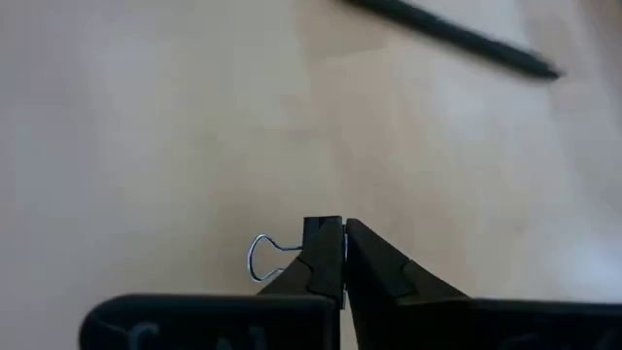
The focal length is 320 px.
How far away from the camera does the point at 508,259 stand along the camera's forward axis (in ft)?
0.539

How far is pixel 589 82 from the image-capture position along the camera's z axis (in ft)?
0.626

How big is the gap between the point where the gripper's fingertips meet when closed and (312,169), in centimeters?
4.7

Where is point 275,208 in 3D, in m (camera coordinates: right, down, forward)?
(-0.017, 0.014, 0.144)

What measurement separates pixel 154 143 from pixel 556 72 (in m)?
0.226

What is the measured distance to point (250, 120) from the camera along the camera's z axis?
146 millimetres

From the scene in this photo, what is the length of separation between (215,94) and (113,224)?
0.231ft

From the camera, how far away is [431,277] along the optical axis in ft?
0.215

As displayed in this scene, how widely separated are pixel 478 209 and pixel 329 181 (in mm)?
81

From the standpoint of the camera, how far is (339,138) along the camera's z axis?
0.504 ft

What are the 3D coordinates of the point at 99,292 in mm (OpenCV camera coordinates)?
(-86, 46, 125)

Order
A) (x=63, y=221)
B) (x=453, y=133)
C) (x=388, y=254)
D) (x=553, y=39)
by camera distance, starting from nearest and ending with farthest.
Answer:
(x=388, y=254) → (x=63, y=221) → (x=453, y=133) → (x=553, y=39)

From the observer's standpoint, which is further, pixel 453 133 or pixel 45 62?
pixel 453 133

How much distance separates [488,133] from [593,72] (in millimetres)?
90

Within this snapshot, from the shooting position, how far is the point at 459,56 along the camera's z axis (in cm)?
17.4

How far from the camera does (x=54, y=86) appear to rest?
13.1 cm

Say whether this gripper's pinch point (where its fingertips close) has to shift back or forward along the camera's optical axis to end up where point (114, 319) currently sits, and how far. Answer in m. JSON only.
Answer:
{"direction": "back", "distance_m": 0.075}

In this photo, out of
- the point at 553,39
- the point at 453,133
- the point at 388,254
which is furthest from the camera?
the point at 553,39

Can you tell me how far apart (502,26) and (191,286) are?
8.55 inches

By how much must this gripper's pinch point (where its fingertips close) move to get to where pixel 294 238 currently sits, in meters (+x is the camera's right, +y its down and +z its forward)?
(-0.019, 0.008, 0.034)

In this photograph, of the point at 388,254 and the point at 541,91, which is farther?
the point at 541,91

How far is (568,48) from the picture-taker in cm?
19.1

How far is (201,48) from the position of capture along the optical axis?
14.6 cm

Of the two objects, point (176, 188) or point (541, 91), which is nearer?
point (176, 188)

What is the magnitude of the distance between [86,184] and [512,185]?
20.7 centimetres

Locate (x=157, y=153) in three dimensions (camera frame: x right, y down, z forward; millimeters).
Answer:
(-68, -11, 136)

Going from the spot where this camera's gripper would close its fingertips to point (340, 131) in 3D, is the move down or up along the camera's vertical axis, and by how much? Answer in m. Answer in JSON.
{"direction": "up", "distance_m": 0.042}
